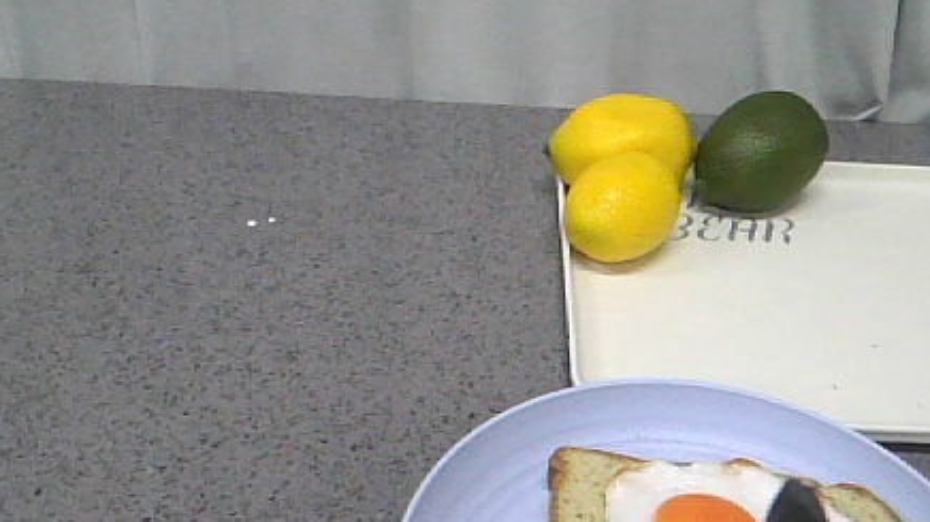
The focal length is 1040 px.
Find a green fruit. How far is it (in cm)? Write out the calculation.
Location: (764, 148)
Opposite edges: (710, 203), (809, 104)
Span in pixels = √((809 - 710)² + (203 - 104)²) = 140 px
True span ≈ 8.1 cm
Depth = focal length · true span / span in pixels = 1040 · 8.1 / 140 = 60.2 cm
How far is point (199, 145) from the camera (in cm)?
67.4
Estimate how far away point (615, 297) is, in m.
0.566
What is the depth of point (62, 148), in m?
0.660
